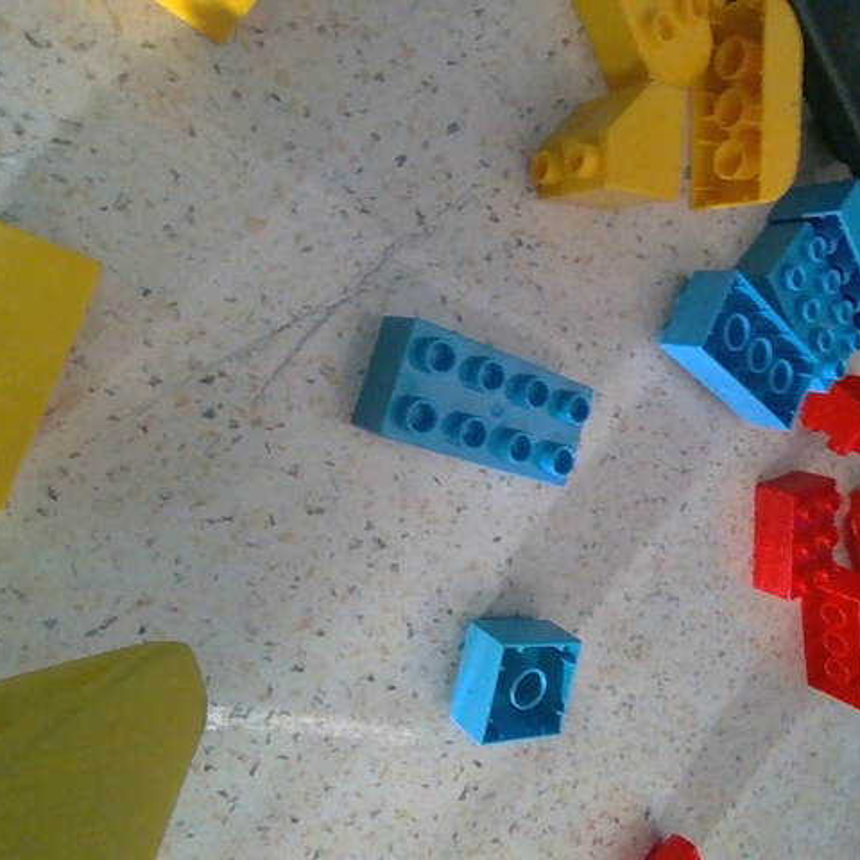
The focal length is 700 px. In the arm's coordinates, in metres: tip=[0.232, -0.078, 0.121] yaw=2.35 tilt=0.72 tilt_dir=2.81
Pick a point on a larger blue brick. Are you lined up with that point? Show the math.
Larger blue brick: at (441, 393)
Going straight down, the gripper lands at: (283, 501)
Offset right in the picture: about 0.037 m
Offset up in the picture: about 0.028 m
Picture right, in the arm's axes = (cos(yaw), sin(yaw)) = (cos(2.35), sin(2.35)) = (-0.703, 0.711)
Picture up, in the arm's axes = (-sin(yaw), cos(yaw)) = (-0.711, -0.703)
Move = offset right * picture right + offset up * picture up = 0.037 * (-0.703, 0.711) + 0.028 * (-0.711, -0.703) = (-0.046, 0.007) m
Goal = tip + move = (0.232, -0.078) + (-0.046, 0.007) = (0.186, -0.071) m
Distance to move = sqrt((-0.046)^2 + 0.007^2) = 0.047 m
Lined up (within 0.02 m)? 0.047 >= 0.02, so no
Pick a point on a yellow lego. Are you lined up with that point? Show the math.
Yellow lego: at (27, 287)
Going straight down, the gripper lands at: (283, 501)
Offset right in the picture: about -0.049 m
Offset up in the picture: about 0.054 m
Picture right, in the arm's axes = (cos(yaw), sin(yaw)) = (cos(2.35), sin(2.35)) = (-0.703, 0.711)
Picture up, in the arm's axes = (-sin(yaw), cos(yaw)) = (-0.711, -0.703)
Move = offset right * picture right + offset up * picture up = -0.049 * (-0.703, 0.711) + 0.054 * (-0.711, -0.703) = (-0.004, -0.073) m
Goal = tip + move = (0.232, -0.078) + (-0.004, -0.073) = (0.228, -0.151) m
Distance to move = sqrt((-0.004)^2 + (-0.073)^2) = 0.073 m
Lined up (within 0.02 m)? 0.073 >= 0.02, so no
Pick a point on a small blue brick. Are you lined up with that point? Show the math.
Small blue brick: at (518, 663)
Going straight down, the gripper lands at: (283, 501)
Offset right in the picture: about 0.060 m
Offset up in the picture: about -0.055 m
Picture right, in the arm's axes = (cos(yaw), sin(yaw)) = (cos(2.35), sin(2.35)) = (-0.703, 0.711)
Picture up, in the arm's axes = (-sin(yaw), cos(yaw)) = (-0.711, -0.703)
Move = offset right * picture right + offset up * picture up = 0.060 * (-0.703, 0.711) + (-0.055) * (-0.711, -0.703) = (-0.003, 0.081) m
Goal = tip + move = (0.232, -0.078) + (-0.003, 0.081) = (0.229, 0.003) m
Distance to move = sqrt((-0.003)^2 + 0.081^2) = 0.081 m
Lined up (within 0.02 m)? 0.081 >= 0.02, so no
